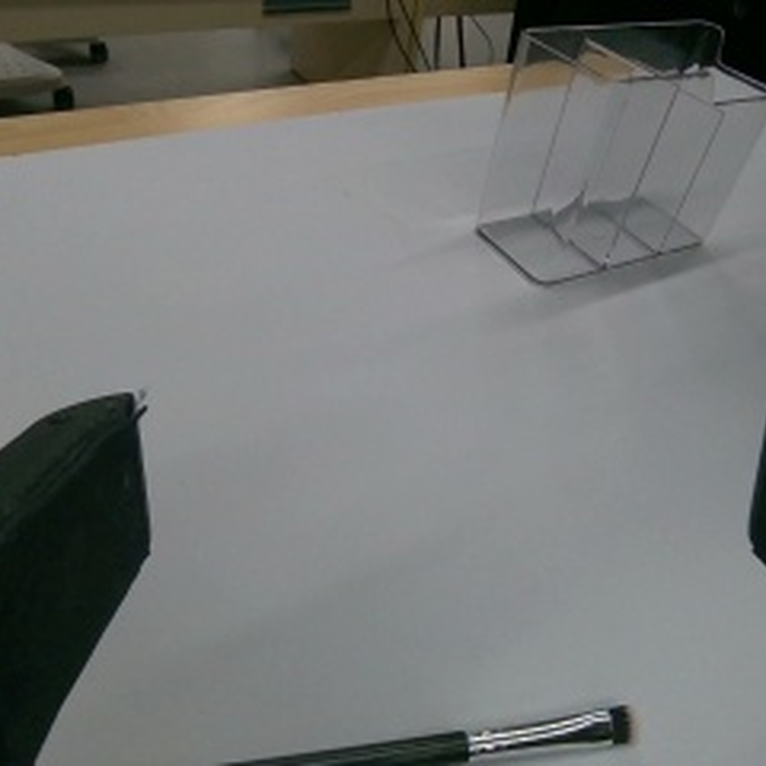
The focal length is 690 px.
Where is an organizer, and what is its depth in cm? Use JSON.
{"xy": [633, 122], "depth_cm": 28.6}
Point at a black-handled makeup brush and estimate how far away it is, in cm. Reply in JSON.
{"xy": [598, 726], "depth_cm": 18.3}
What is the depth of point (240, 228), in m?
0.342
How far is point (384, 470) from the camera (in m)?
0.241
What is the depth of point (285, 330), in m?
0.289
